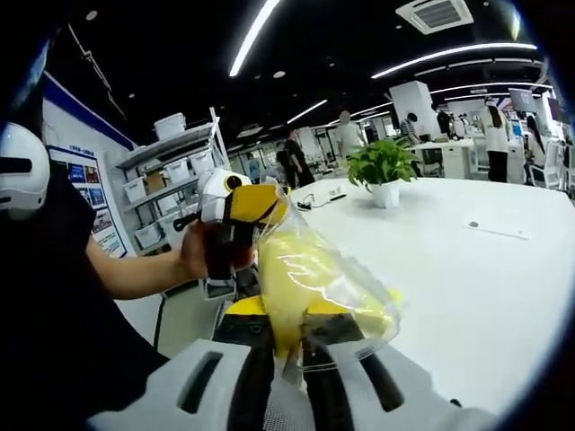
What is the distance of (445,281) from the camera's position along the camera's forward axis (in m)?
0.31

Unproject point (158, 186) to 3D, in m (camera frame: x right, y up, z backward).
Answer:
(-1.499, 0.304, -1.790)

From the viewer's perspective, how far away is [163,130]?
1.76m

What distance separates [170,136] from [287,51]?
2.27 meters

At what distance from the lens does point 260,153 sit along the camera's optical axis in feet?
18.70

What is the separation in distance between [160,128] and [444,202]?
8.821ft

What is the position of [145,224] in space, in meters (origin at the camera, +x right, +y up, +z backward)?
(-1.769, -0.139, -1.836)

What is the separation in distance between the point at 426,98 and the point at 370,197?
17.854 ft

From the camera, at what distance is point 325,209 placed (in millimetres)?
1085

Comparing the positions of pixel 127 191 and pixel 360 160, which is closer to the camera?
pixel 360 160

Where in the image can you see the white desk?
(466, 270)

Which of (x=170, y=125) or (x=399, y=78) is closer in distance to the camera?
(x=170, y=125)

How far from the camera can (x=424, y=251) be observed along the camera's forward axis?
44.2cm

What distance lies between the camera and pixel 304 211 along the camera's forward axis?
1182 millimetres

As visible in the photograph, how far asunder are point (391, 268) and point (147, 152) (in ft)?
7.82

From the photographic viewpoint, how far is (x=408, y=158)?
2.283 feet

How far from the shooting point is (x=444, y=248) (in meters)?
0.41

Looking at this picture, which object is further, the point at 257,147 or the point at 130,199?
the point at 257,147
